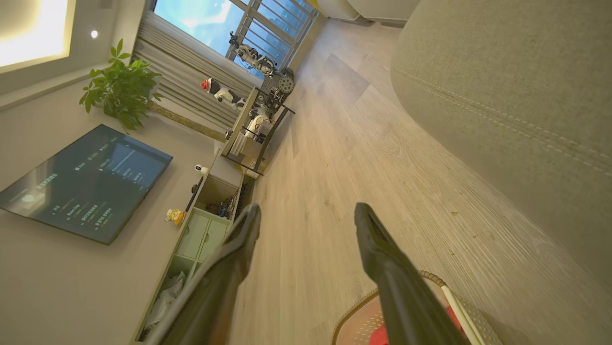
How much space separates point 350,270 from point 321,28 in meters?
3.341

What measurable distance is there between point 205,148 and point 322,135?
7.124ft

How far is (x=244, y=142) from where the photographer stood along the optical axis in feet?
8.340

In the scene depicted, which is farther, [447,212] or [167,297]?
[167,297]

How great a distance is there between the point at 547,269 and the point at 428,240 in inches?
9.13

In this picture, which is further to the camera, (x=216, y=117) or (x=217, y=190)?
(x=216, y=117)

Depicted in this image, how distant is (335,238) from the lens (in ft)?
3.061

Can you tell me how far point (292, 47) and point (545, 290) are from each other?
3.887 meters

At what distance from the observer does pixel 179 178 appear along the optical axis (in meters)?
2.560

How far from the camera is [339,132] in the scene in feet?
4.360

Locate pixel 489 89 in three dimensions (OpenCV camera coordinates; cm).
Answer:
(17.7, -8.1, 22.7)

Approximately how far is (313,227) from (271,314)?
447 mm

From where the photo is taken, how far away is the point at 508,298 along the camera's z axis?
1.364ft

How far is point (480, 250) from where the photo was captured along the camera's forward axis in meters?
0.488

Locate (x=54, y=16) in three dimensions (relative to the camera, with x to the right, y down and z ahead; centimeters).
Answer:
(-266.9, -167.1, 238.8)

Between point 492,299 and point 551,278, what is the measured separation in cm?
10.3

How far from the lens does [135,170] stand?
92.39 inches

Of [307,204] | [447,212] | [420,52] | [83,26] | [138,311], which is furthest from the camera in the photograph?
[83,26]

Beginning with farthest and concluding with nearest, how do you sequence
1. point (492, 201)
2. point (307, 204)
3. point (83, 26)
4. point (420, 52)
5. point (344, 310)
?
point (83, 26) > point (307, 204) > point (344, 310) > point (492, 201) > point (420, 52)

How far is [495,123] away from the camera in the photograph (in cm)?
22.6

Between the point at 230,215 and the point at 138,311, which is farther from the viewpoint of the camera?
the point at 230,215

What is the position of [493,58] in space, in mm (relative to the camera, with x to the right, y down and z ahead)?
(177, -108, 221)

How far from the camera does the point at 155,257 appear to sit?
6.084ft
